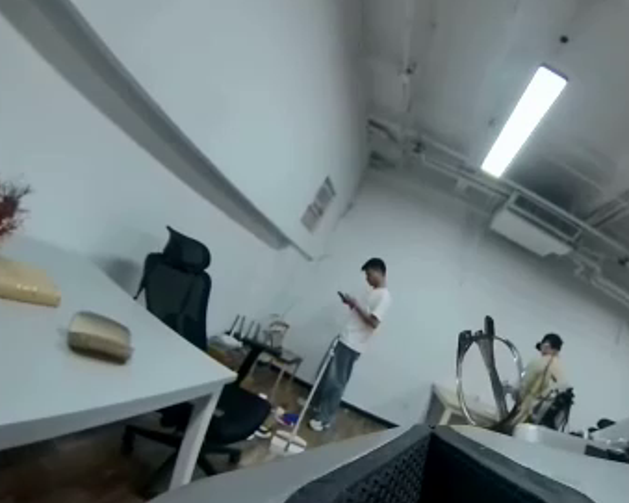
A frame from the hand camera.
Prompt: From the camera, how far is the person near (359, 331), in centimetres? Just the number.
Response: 250.9

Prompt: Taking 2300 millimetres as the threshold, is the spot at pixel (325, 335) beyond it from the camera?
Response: yes

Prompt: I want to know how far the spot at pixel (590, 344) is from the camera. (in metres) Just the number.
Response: 2.339

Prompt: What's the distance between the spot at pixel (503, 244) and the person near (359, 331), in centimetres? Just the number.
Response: 226.2

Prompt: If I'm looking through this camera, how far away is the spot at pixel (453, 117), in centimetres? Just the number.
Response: 249.1

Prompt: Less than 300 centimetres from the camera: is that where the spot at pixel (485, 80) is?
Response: yes

